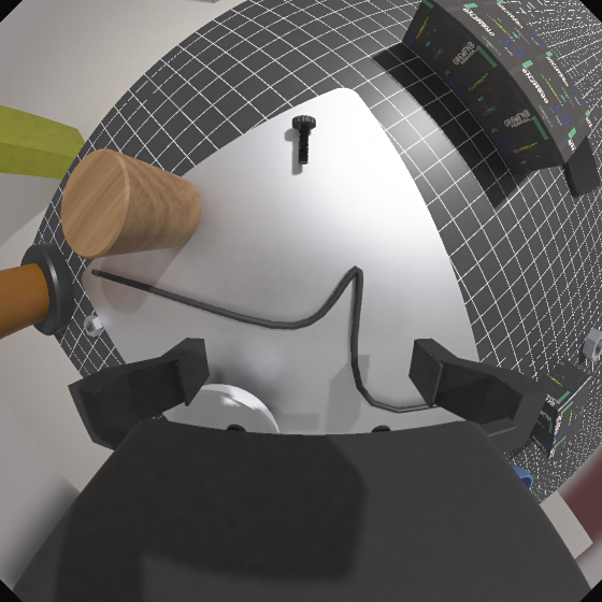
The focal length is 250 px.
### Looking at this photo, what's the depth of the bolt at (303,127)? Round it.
approx. 12 cm

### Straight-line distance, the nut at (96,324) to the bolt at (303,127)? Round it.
approx. 21 cm

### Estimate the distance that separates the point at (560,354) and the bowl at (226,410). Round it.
approx. 33 cm

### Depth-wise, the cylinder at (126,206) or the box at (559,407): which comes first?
the cylinder

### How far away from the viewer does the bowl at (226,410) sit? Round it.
approx. 18 cm

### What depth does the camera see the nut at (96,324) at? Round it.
approx. 16 cm

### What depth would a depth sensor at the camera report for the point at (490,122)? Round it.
approx. 11 cm

